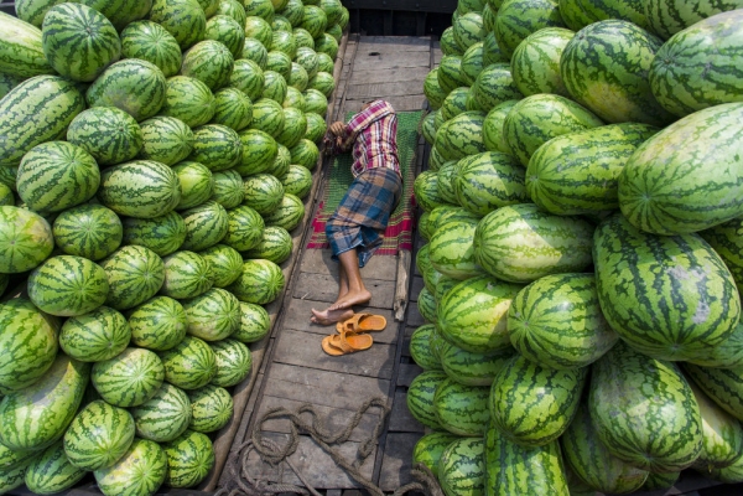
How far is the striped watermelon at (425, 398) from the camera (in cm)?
242.6
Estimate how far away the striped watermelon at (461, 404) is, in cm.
209.6
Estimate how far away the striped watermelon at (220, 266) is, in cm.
315.6
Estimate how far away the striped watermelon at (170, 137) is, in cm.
274.2
